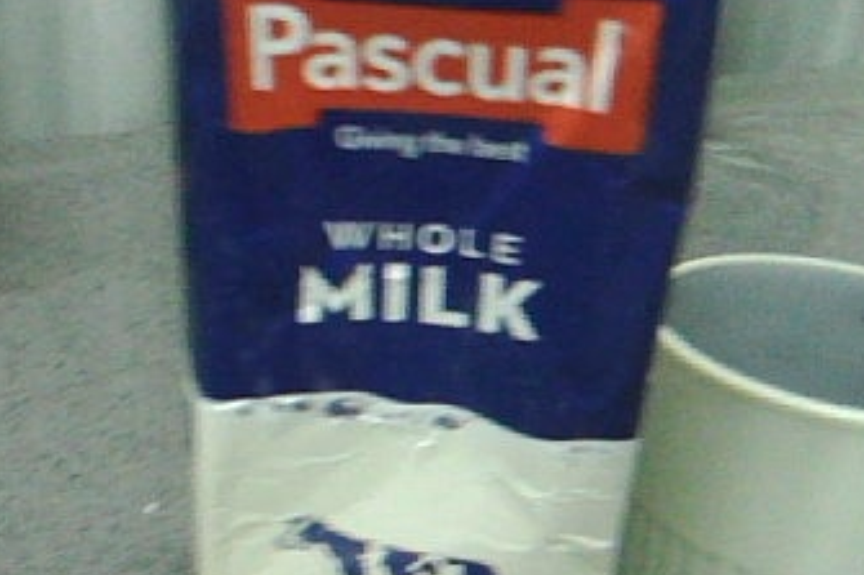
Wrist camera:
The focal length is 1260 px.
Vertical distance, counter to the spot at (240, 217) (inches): 6
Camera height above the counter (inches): 8
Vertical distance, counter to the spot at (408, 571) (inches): 3
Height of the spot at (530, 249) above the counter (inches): 6
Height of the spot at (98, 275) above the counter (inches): 0
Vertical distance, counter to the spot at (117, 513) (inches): 0
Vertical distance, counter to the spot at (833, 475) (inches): 3
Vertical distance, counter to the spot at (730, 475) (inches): 3
